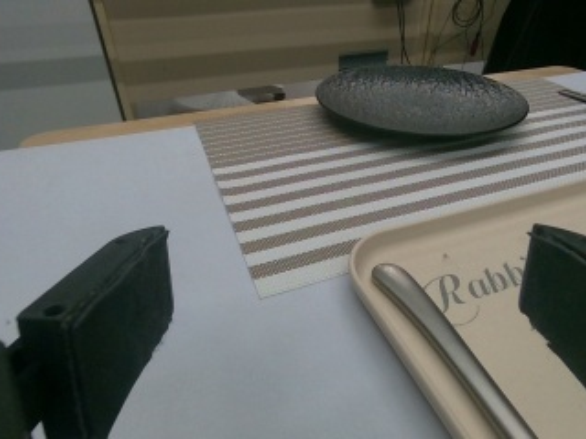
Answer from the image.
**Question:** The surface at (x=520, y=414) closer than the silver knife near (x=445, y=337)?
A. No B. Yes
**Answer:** B. Yes

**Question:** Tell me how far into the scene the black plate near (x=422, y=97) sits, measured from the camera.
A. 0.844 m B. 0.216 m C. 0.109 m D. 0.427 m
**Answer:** D. 0.427 m

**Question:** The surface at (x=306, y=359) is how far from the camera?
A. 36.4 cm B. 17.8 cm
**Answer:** B. 17.8 cm

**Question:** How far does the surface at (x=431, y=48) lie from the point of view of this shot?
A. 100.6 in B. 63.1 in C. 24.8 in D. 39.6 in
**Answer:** B. 63.1 in

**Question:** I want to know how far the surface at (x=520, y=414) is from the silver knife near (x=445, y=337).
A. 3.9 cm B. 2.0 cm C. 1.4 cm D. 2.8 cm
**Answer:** A. 3.9 cm

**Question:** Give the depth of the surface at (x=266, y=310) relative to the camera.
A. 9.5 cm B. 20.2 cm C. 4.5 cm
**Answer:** B. 20.2 cm

